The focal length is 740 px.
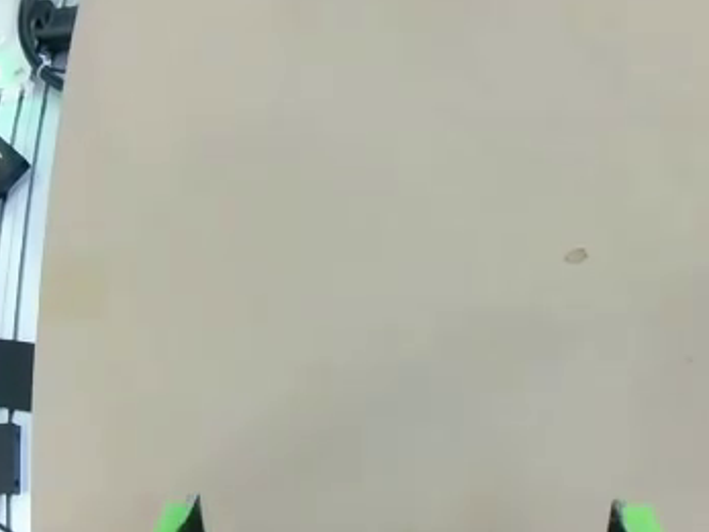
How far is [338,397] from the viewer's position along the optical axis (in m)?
0.427

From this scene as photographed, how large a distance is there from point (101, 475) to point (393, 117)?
0.303 m

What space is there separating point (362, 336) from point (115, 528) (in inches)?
7.52

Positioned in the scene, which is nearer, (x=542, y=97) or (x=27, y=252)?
(x=542, y=97)

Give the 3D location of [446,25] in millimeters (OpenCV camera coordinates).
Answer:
(69, -182, 531)

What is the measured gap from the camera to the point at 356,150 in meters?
0.488

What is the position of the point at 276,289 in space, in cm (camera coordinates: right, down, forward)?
(-4.8, 1.4, 45.4)

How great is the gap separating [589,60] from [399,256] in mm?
216

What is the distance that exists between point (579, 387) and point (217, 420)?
21.9 cm

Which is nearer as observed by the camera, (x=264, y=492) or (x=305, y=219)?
(x=264, y=492)

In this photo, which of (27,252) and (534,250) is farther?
(27,252)

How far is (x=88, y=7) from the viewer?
1.827 feet

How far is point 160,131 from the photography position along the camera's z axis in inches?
19.81

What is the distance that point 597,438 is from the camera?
41.2cm

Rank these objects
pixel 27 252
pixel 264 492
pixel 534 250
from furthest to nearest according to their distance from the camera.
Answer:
pixel 27 252
pixel 534 250
pixel 264 492

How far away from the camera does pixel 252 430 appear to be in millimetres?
422

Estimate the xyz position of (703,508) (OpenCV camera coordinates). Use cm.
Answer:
(21.3, 14.5, 39.3)

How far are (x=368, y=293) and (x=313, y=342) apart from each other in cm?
4.6

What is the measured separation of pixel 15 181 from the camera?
0.665 metres

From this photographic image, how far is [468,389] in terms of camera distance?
0.426m

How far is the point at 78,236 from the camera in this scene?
476 millimetres

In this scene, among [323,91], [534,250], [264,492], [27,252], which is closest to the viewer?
[264,492]

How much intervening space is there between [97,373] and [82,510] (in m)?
0.087
